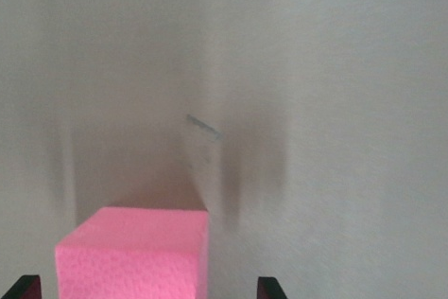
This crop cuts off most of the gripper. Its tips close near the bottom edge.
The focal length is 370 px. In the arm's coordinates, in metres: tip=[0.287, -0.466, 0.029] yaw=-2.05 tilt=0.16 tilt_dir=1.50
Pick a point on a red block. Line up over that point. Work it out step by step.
Red block: at (133, 293)
Where the gripper would land: (149, 297)
Gap right in the image ≈ -0.001 m
Gap up in the image ≈ 0.015 m
Image right, in the arm's axes = (cos(yaw), sin(yaw)) = (cos(-2.05), sin(-2.05)) = (-0.461, -0.887)
Image up, in the arm's axes = (-sin(yaw), cos(yaw)) = (0.887, -0.461)
Move = gap right · image right + gap up · image up = -0.001 · (-0.461, -0.887) + 0.015 · (0.887, -0.461) = (0.014, -0.006) m
Goal = tip + move = (0.287, -0.466) + (0.014, -0.006) = (0.301, -0.472) m
Distance to move = √(0.014² + (-0.006)²) = 0.015 m
Lined up already (within 0.02 m)? 0.015 < 0.02, so yes
